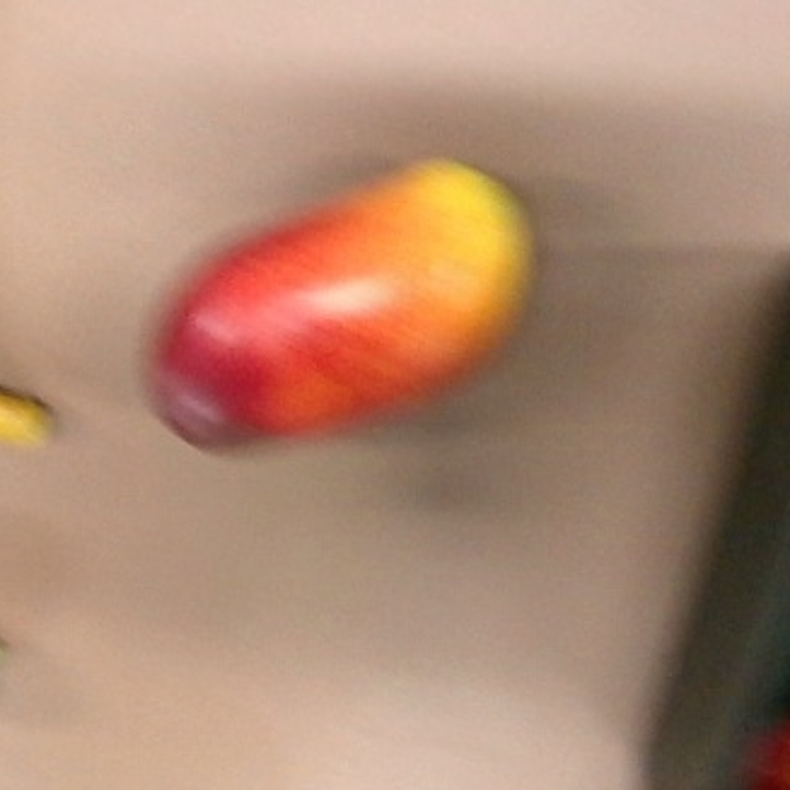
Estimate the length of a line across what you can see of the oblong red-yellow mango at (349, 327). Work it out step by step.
Actual size ≈ 6.1 cm
Opposite edges: (301, 219), (387, 413)
Apparent size = √((387 - 301)² + (413 - 219)²) = 212 px
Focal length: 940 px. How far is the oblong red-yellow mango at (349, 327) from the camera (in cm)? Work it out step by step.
Distance = focal length · actual size / apparent size = 940 · 6.1 / 212 = 27.0 cm
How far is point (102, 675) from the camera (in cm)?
42.4
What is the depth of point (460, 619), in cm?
36.7
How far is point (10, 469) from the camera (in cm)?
37.6
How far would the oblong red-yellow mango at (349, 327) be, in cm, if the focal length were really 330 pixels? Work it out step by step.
Distance = focal length · actual size / apparent size = 330 · 6.1 / 212 = 9.5 cm
